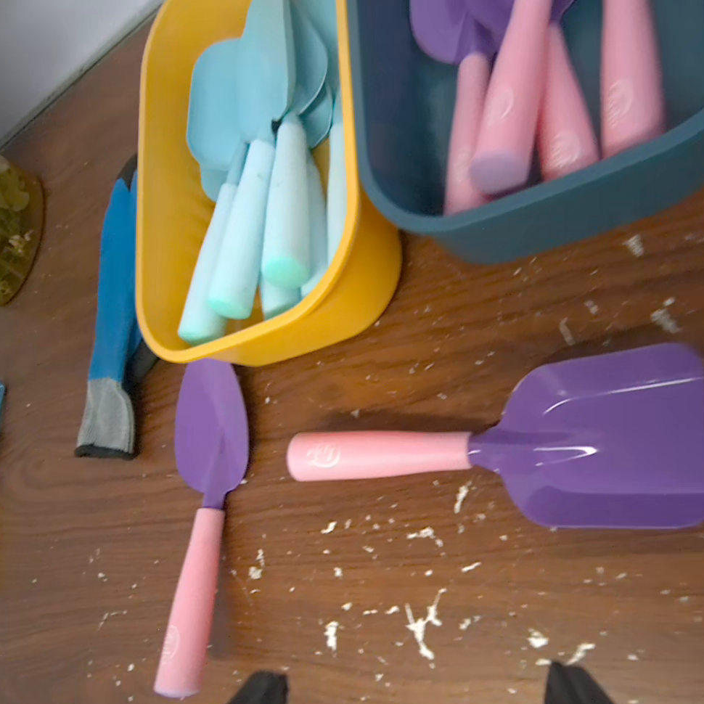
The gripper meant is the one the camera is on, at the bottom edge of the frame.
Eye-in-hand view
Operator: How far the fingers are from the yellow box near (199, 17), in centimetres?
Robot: About 40.6 centimetres from the yellow box near (199, 17).
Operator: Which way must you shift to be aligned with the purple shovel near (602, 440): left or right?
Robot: The answer is right.
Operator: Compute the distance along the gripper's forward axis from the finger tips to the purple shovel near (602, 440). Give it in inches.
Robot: The purple shovel near (602, 440): 4.9 inches.
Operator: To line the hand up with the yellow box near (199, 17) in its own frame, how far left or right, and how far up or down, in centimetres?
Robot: Go 13.8 centimetres to the left and 16.8 centimetres up.
